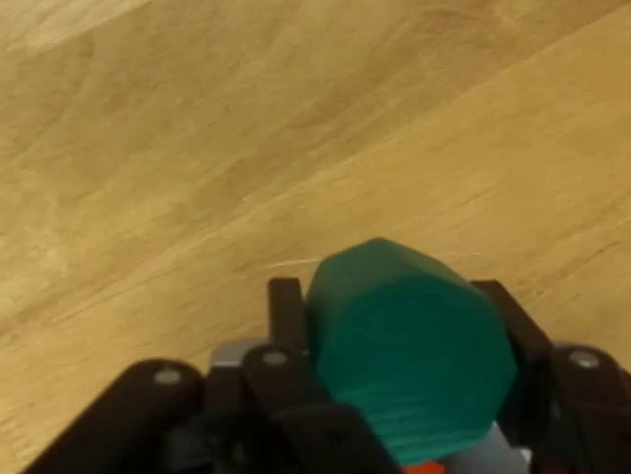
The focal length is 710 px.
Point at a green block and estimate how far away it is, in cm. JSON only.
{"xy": [413, 352], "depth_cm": 13.5}
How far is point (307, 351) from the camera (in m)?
0.131
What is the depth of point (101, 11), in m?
0.230
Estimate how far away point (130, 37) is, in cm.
23.1
